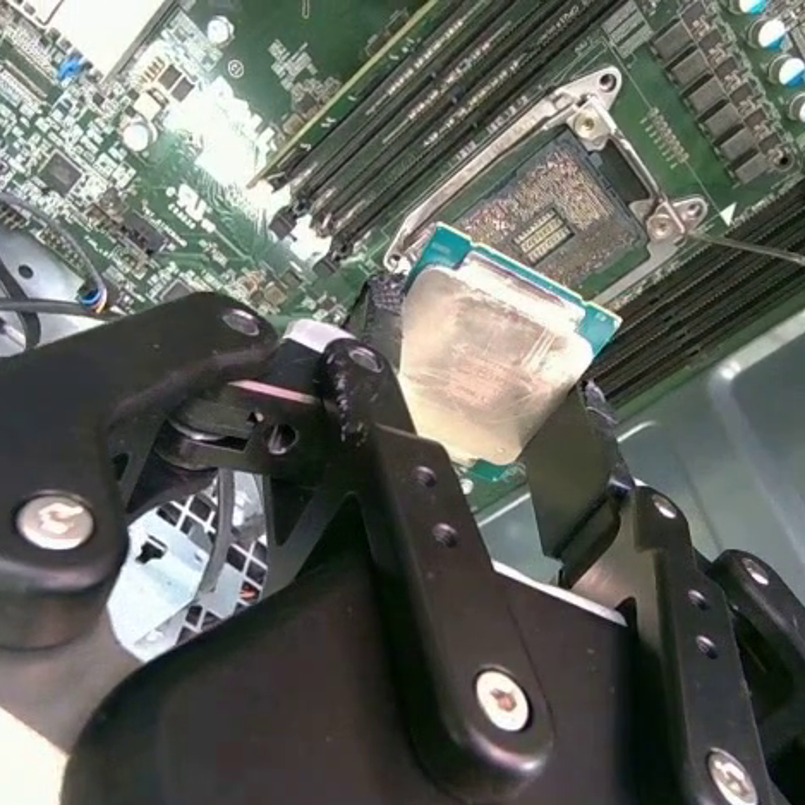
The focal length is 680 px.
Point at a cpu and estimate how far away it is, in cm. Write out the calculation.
Position in the image: (488, 352)
Endpoints: (401, 313), (560, 400)
Apparent size = sqrt((560 - 401)^2 + (400 - 313)^2) = 181 px
True size: about 4.1 cm
Distance = focal length * true size / apparent size = 680 * 4.1 / 181 = 15.4 cm
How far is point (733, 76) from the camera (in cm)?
21.7
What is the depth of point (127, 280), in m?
0.262
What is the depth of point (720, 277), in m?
0.255
